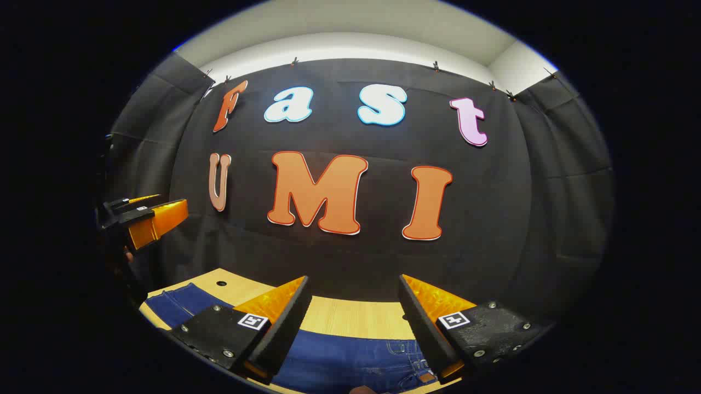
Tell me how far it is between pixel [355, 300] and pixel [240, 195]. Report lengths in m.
They're about 0.717 meters apart.
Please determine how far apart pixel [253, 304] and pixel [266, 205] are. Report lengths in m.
approx 0.594 meters
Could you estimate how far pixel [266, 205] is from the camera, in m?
Looks like 0.612 meters.
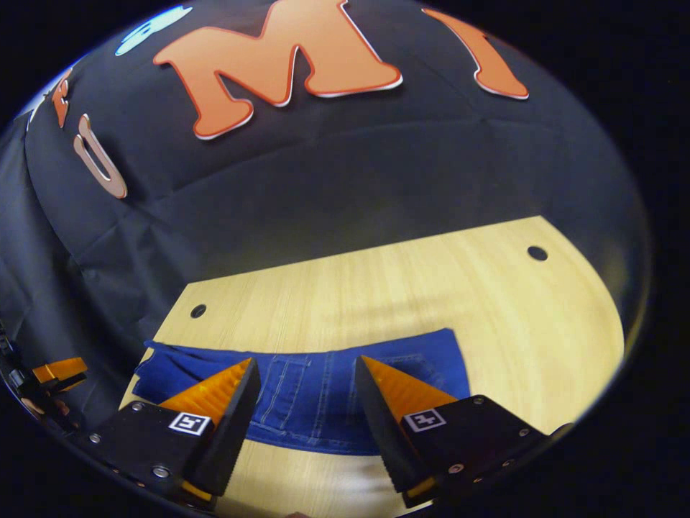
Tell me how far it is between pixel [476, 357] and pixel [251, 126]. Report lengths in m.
They're about 0.525 meters apart.
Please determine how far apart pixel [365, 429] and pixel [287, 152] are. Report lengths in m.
approx 0.473 meters
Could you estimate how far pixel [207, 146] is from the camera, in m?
Looks like 0.299 meters.
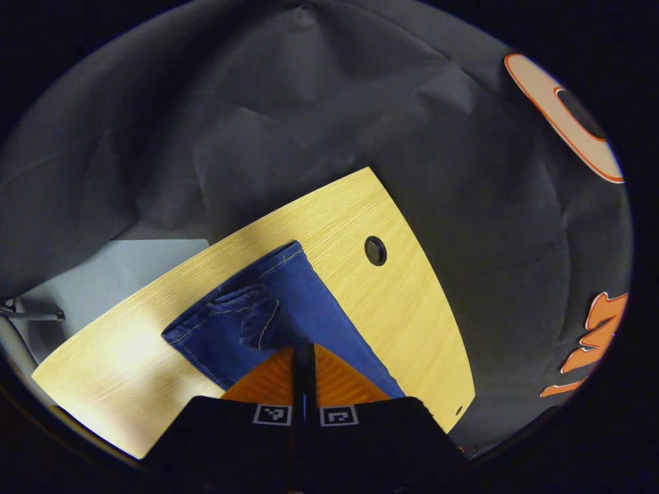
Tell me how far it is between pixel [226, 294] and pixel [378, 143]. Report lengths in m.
They're about 0.404 meters apart.
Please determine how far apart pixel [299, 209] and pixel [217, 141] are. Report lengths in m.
approx 0.337 meters
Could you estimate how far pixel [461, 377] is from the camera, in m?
Looks like 0.562 meters.
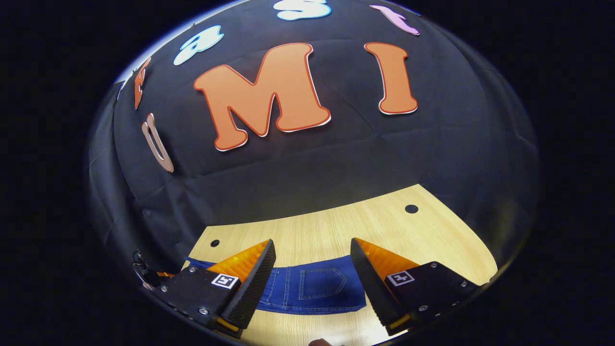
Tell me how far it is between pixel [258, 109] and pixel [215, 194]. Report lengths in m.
They're about 0.394 meters apart.
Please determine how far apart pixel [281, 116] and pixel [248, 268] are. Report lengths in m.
approx 0.382 meters
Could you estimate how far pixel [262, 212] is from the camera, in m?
Looks like 0.594 meters.
